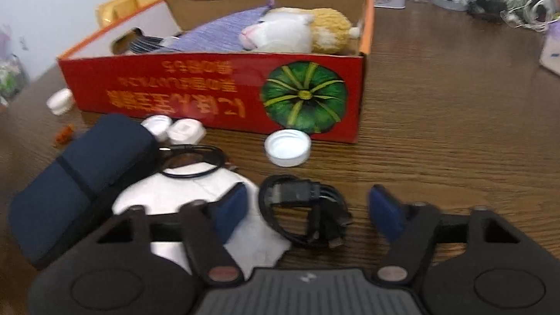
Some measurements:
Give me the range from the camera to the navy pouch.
12.9 cm.
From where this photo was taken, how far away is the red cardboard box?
It's roughly 19.9 cm from the lens.
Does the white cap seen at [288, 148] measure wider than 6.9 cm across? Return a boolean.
False
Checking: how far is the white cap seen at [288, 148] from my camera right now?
19.6 cm.
